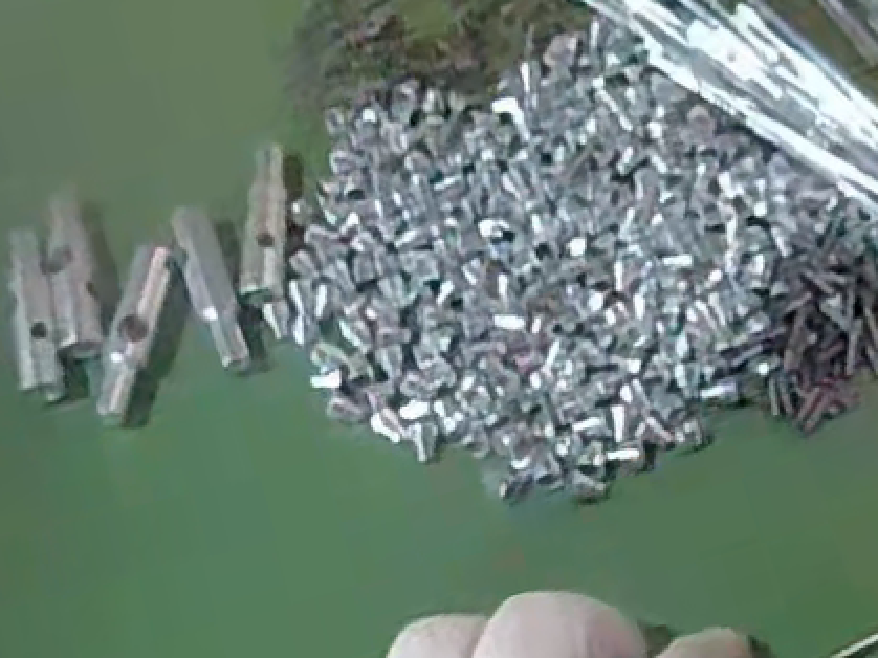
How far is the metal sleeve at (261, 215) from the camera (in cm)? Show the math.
Edge pixels: (268, 145), (261, 305)
Physical span ≈ 4.5 cm
Span in the image = √((268 − 261)² + (305 − 145)²) = 160 px
Focal length ≈ 1270 px
Distance = focal length × physical span / span in the image = 1270 × 4.5 / 160 = 35.7 cm
